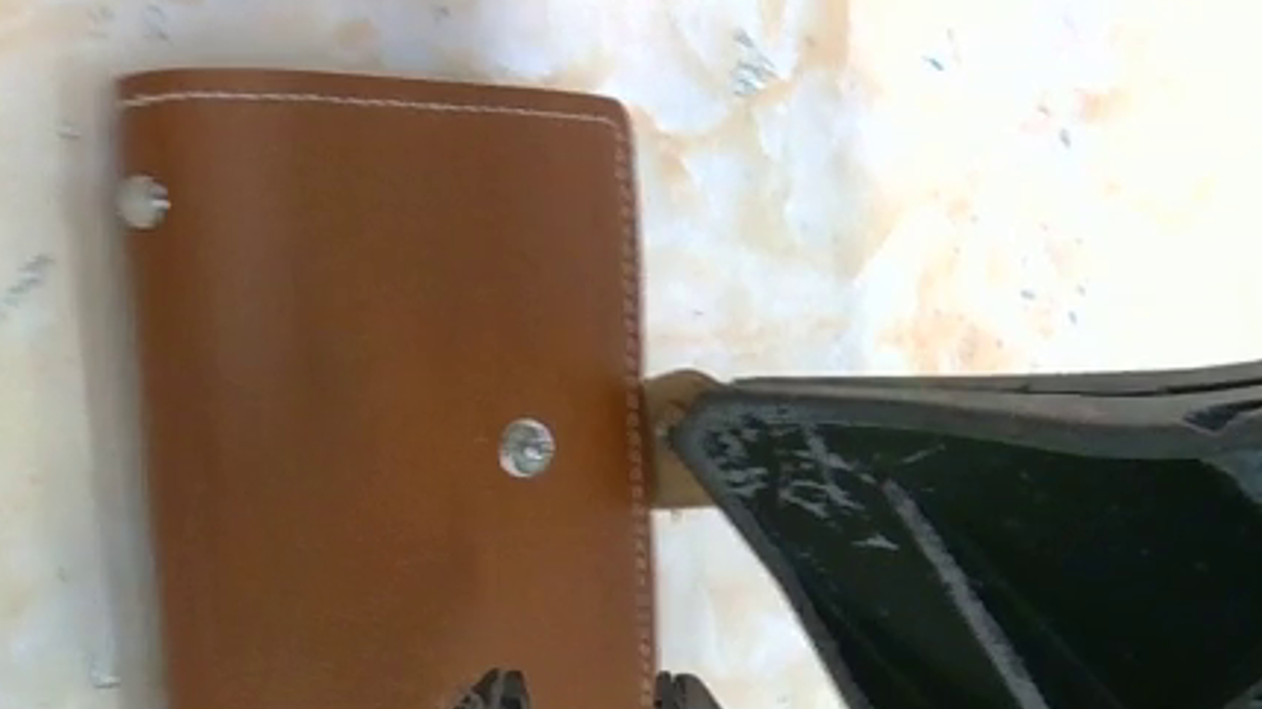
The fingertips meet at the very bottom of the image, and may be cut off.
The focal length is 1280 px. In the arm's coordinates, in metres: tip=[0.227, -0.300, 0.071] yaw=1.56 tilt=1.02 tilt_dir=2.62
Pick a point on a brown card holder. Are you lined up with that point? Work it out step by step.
Brown card holder: pixel (380, 260)
Where the gripper would land if lowered straight down: (396, 667)
Offset right in the picture ~ -0.005 m
Offset up in the picture ~ 0.057 m
Picture right, in the arm's axes = (cos(yaw), sin(yaw)) = (cos(1.56), sin(1.56)) = (0.011, 1.000)
Picture up, in the arm's axes = (-sin(yaw), cos(yaw)) = (-1.000, 0.011)
Move = offset right * picture right + offset up * picture up = -0.005 * (0.011, 1.000) + 0.057 * (-1.000, 0.011) = (-0.057, -0.004) m
Goal = tip + move = (0.227, -0.300) + (-0.057, -0.004) = (0.170, -0.304) m
Distance to move = sqrt((-0.057)**2 + (-0.004)**2) = 0.057 m
Lined up (within 0.02 m)? 0.057 >= 0.02, so no
